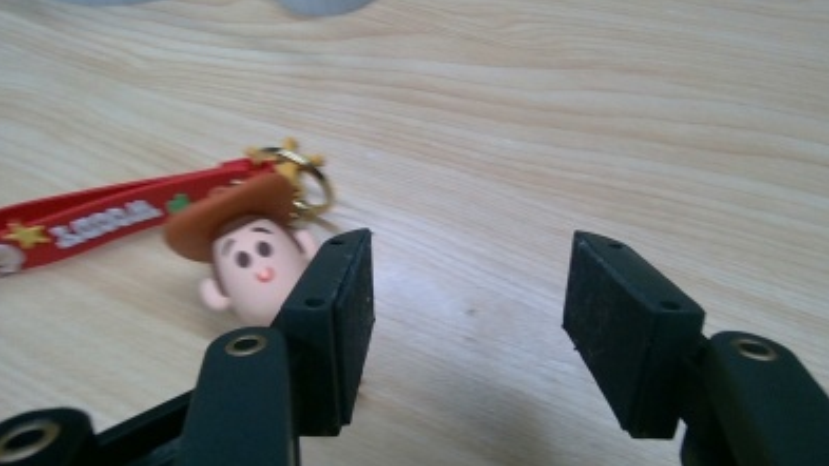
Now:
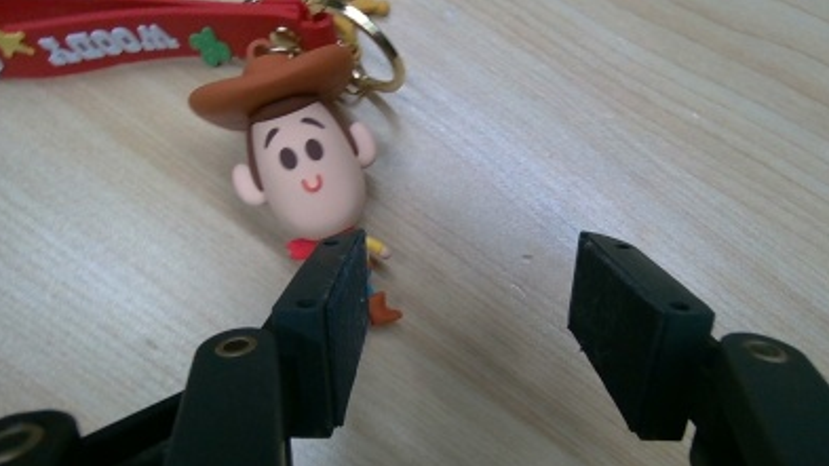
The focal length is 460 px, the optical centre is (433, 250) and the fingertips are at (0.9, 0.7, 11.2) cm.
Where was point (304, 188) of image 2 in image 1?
[258, 279]
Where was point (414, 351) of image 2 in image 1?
[383, 418]
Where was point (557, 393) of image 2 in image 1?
[532, 430]
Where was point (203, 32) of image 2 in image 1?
[177, 198]
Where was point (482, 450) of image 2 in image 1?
out of view
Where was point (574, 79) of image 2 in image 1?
[478, 173]
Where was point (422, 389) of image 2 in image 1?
[396, 454]
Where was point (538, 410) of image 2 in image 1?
[517, 451]
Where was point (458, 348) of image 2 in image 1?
[426, 407]
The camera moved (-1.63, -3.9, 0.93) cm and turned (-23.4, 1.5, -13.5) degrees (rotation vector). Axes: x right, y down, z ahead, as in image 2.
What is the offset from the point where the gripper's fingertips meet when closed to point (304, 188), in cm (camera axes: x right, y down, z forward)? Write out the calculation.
Match in image 1: (258, 279)
Lens distortion: small
Corrected for the turn = (258, 279) rotated by (23.4, -1.5, 13.5) degrees = (251, 37)
Disparity in y = 37 - 188 = -151 px
Pixels from centre = 37 - 250 = -213 px
Depth = (focal length * move down - pixels from centre * move ahead) / disparity = (460 * (-3.9) - (-213) * 0.93) / (-151) = (-1794 - (-198.09)) / (-151) = -1595.91 / (-151) = 10.6 cm
Right of the camera = (x - centre x) * depth / focal length = (304 - 433) * 10.6 / 460 = -3.0 cm
Down from the camera = (y - centre y) * depth / focal length = (188 - 250) * 10.6 / 460 = -1.4 cm
Offset = (right, down, depth) - fingertips = (-3.0, -1.4, 10.6) - (0.9, 0.7, 11.2) = (-3.9, -2.1, -0.6) cm
Is that point where the fingertips would close? no
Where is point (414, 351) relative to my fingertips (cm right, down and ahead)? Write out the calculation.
Match in image 1: (383, 418)
Lens distortion: small
Corrected for the turn = (383, 418) rotated by (23.4, -1.5, 13.5) degrees = (359, 208)
Disparity in y = 208 - 351 = -143 px
Pixels from centre = 208 - 250 = -42 px
Depth = (focal length * move down - pixels from centre * move ahead) / disparity = (460 * (-3.9) - (-42) * 0.93) / (-143) = (-1794 - (-39.06)) / (-143) = -1754.94 / (-143) = 12.3 cm
Right of the camera = (x - centre x) * depth / focal length = (414 - 433) * 12.3 / 460 = -0.5 cm
Down from the camera = (y - centre y) * depth / focal length = (351 - 250) * 12.3 / 460 = 2.7 cm
Offset = (right, down, depth) - fingertips = (-0.5, 2.7, 12.3) - (0.9, 0.7, 11.2) = (-1.4, 2.0, 1.1) cm
Is that point where the fingertips would close? no
